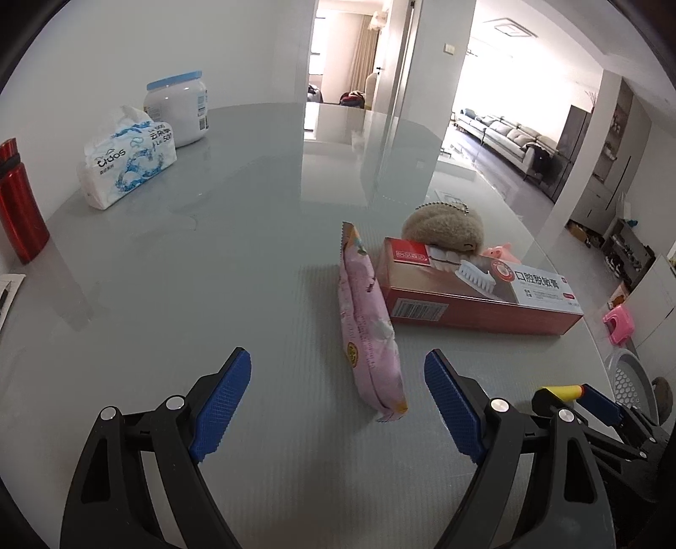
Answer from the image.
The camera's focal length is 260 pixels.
1. So how far away from us is the pink snack wrapper near column 372, row 334 in this picture?
A) 73 millimeters
B) 143 millimeters
C) 545 millimeters
D) 279 millimeters
B) 143 millimeters
2. Would you say the red toothpaste box near column 478, row 296 or the point at column 247, row 361 is farther from the camera?
A) the red toothpaste box near column 478, row 296
B) the point at column 247, row 361
A) the red toothpaste box near column 478, row 296
3. The point at column 471, row 254 and the point at column 257, row 435: which of them is farther from the lens?
A) the point at column 257, row 435
B) the point at column 471, row 254
B) the point at column 471, row 254
4. Could you estimate how far the point at column 239, row 448 is from the camera?
A) 30 millimeters
B) 58 millimeters
C) 16 millimeters
D) 112 millimeters
D) 112 millimeters
